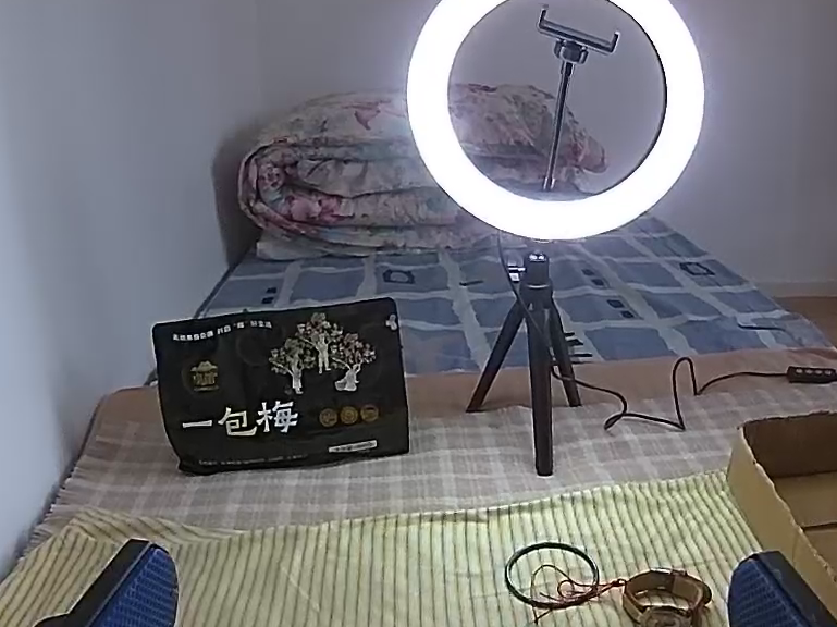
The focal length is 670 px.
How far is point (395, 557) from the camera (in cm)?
50.8
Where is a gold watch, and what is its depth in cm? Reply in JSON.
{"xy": [665, 603], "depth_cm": 44.9}
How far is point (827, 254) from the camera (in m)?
1.937
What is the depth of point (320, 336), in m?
0.614
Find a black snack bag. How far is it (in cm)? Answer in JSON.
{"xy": [282, 388], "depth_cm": 61.4}
